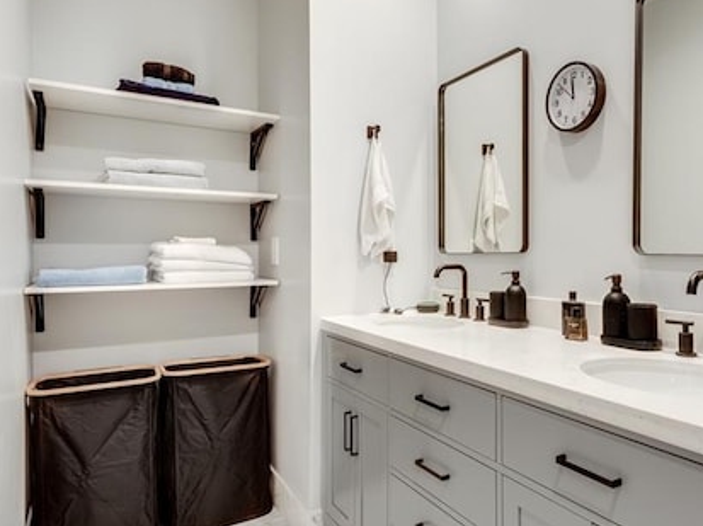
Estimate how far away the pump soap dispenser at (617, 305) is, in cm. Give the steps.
Endpoints: (618, 274), (612, 344)
Physical span ~ 20.9 cm
Span in pixels = sqrt((618 - 612)**2 + (344 - 274)**2) = 70 px
Focal length ~ 520 px
Depth = focal length * physical span / span in pixels = 520 * 20.9 / 70 = 155.3 cm
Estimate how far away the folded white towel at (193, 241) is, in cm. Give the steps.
Endpoints: (170, 239), (217, 241)
Physical span ~ 21.6 cm
Span in pixels = sqrt((217 - 170)**2 + (241 - 239)**2) = 47 px
Depth = focal length * physical span / span in pixels = 520 * 21.6 / 47 = 239.0 cm
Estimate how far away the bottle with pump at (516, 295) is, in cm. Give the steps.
Endpoints: (514, 269), (517, 327)
Physical span ~ 21.3 cm
Span in pixels = sqrt((517 - 514)**2 + (327 - 269)**2) = 58 px
Depth = focal length * physical span / span in pixels = 520 * 21.3 / 58 = 191.0 cm
